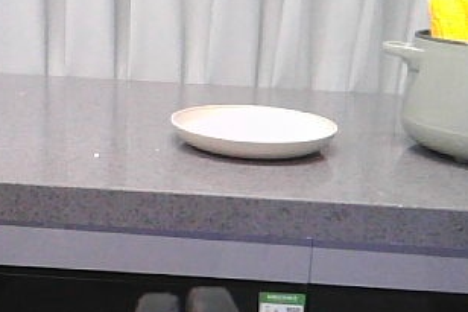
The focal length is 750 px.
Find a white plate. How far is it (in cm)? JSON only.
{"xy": [239, 131], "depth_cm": 91.2}
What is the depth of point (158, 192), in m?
0.71
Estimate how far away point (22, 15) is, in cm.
135.3
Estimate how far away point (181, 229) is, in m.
0.72
